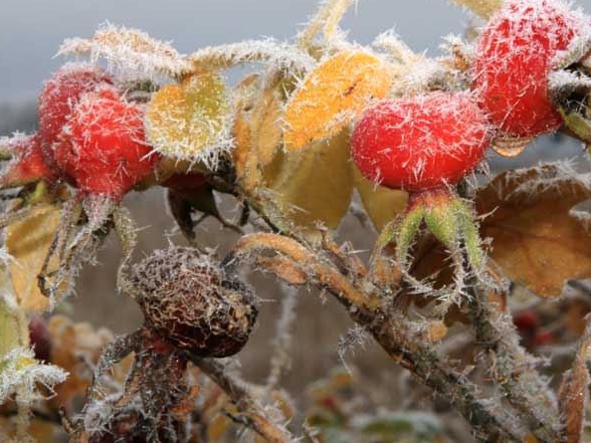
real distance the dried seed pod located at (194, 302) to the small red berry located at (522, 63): 6.7 centimeters
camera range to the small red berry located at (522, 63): 22.4 centimeters
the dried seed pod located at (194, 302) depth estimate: 23.2 centimeters
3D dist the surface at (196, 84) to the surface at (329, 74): 2.5 centimeters
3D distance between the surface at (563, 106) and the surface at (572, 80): 0.7 centimeters
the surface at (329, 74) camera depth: 23.3 centimeters
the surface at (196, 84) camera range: 24.2 centimeters
